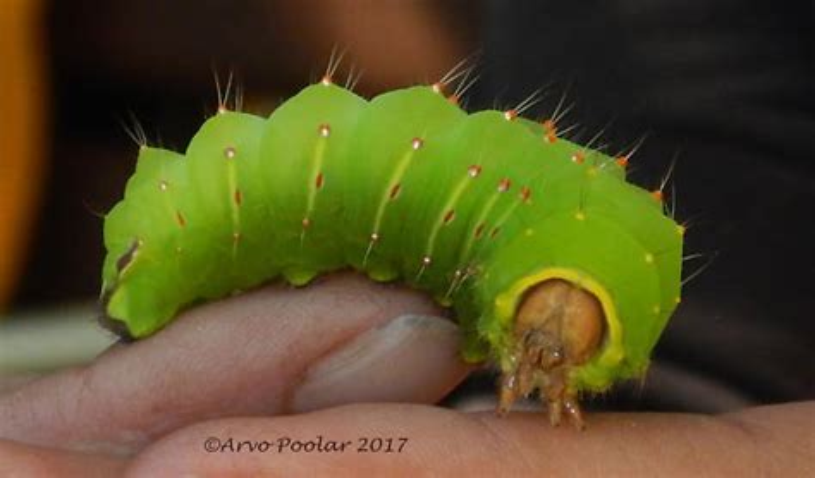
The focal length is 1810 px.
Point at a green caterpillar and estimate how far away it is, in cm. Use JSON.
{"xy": [413, 226], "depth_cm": 16.2}
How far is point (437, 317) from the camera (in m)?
0.164
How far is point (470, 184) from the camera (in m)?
0.159
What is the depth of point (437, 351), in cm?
16.3
